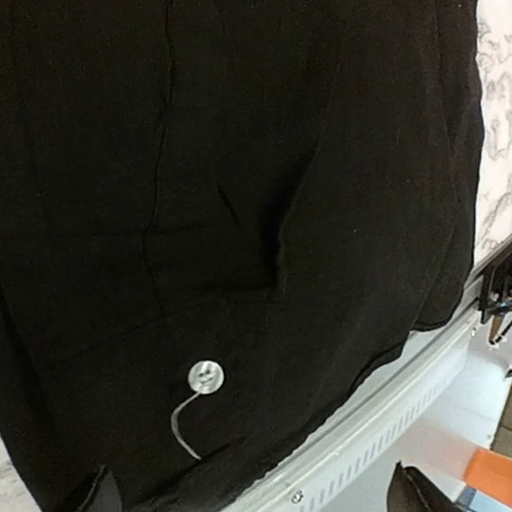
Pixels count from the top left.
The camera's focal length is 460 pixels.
Prompt: In mm, what are the coordinates of the small white button in a camera-aligned frame (x right, y down, z forward) whose origin is the gripper's fingertip point?
Response: (-18, -7, 84)

